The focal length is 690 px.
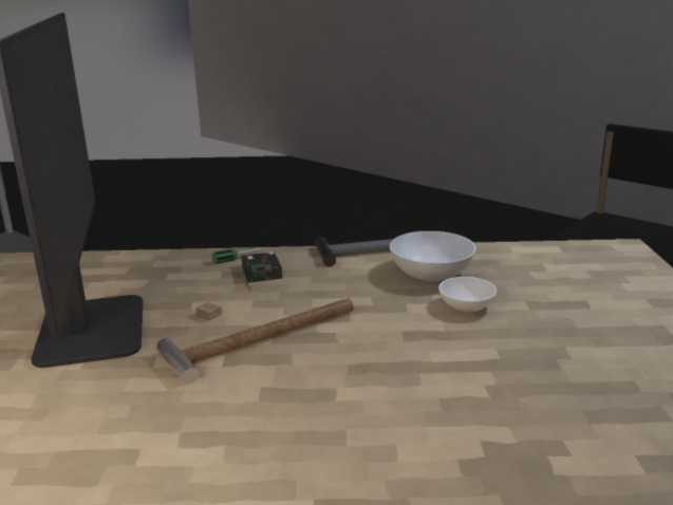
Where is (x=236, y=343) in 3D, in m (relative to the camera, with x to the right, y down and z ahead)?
(-0.162, 0.148, 1.110)

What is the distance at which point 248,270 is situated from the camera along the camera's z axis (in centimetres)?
135.2

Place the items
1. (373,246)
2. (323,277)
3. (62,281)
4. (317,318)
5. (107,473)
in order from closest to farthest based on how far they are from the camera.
(107,473), (62,281), (317,318), (323,277), (373,246)

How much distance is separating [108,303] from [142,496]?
0.53m

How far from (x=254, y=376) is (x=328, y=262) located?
1.387 feet

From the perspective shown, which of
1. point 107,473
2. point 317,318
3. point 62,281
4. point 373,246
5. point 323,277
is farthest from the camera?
point 373,246

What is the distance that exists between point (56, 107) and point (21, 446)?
0.50 metres

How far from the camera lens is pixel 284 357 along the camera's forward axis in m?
1.10

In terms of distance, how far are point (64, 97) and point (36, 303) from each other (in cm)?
39.9

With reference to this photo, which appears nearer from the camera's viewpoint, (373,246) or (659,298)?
(659,298)

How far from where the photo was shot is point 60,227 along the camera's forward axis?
97.8 centimetres

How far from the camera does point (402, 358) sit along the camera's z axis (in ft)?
3.57

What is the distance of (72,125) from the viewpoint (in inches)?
47.27

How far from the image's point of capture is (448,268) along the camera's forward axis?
1.29 meters

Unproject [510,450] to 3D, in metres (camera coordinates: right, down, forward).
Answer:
(0.222, 0.253, 0.877)

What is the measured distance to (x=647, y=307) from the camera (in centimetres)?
122.9

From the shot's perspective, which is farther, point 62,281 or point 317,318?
point 317,318

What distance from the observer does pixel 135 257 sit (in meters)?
1.50

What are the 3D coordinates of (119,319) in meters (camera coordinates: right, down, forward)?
(-0.380, 0.118, 1.208)

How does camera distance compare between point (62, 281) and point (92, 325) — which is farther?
point (92, 325)

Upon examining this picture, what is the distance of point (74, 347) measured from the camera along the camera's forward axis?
1.12 metres

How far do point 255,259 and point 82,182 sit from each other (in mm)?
362

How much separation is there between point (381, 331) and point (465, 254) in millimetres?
313
